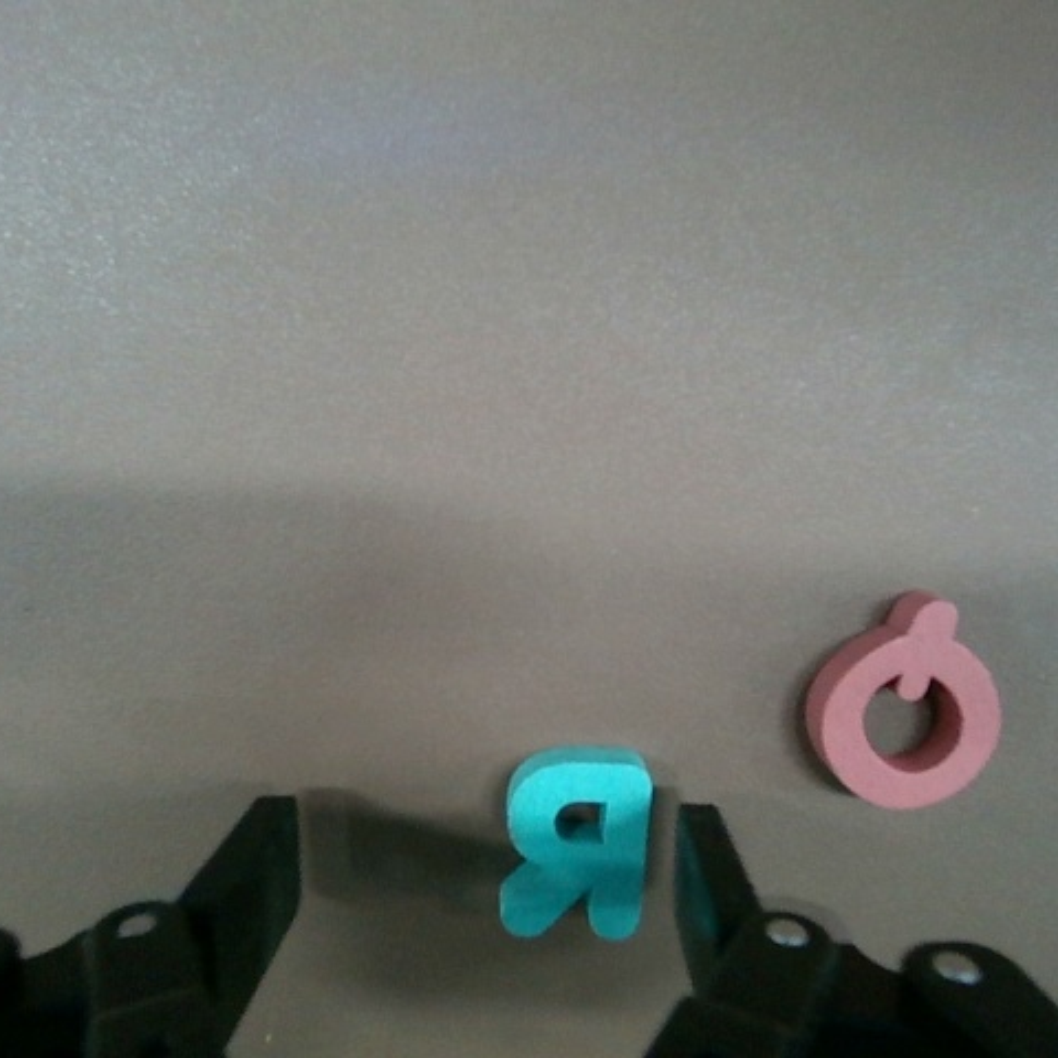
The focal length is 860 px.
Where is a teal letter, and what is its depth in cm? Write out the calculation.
Pixel: (580, 858)
Edges: (572, 903), (583, 747)
Size in pixels = √((583 - 572)² + (903 - 747)²) = 156 px
Actual size ≈ 2.8 cm
Depth = focal length × actual size / size in pixels = 860 × 2.8 / 156 = 15.4 cm
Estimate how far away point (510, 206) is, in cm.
14.2
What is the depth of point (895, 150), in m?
0.142
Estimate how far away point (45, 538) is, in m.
0.147
